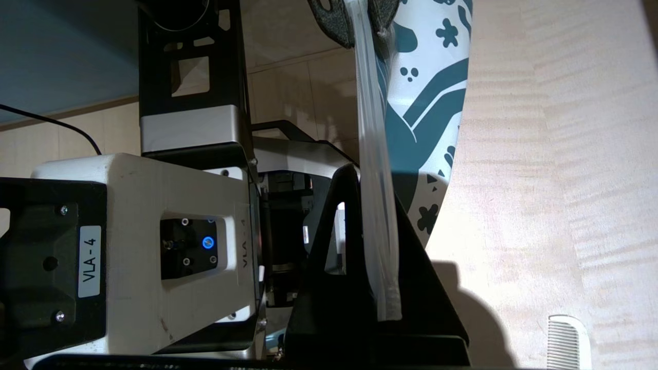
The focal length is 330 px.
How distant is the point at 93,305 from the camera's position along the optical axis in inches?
7.50

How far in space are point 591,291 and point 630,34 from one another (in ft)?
0.629

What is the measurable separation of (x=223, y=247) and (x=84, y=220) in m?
0.222

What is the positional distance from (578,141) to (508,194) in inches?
2.51

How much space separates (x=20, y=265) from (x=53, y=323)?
0.037m

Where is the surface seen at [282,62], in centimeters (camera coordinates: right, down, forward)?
(-16.1, -42.6, 115.0)

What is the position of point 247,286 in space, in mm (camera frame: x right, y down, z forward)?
(-103, 127, 415)

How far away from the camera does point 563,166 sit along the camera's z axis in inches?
9.56

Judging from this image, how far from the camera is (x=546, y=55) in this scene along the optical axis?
0.254 m

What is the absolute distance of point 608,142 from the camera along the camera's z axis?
23.9 centimetres

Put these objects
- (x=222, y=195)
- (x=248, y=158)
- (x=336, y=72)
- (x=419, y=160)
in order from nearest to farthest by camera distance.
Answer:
(x=419, y=160), (x=222, y=195), (x=248, y=158), (x=336, y=72)

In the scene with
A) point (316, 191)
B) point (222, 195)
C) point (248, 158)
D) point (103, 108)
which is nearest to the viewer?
point (222, 195)

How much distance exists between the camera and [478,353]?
0.238 meters

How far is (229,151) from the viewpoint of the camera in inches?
17.75

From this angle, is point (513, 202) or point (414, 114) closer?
point (414, 114)

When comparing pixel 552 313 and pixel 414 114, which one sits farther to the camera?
pixel 552 313

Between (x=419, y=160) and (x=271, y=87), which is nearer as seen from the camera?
(x=419, y=160)

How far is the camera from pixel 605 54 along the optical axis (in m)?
0.247

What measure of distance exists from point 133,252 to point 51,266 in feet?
0.143

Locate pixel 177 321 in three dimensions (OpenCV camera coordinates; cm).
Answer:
(-12.1, 10.9, 26.3)

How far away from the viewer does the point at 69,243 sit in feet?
0.615

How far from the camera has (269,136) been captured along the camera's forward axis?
2.885 feet

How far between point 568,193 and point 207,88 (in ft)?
1.425
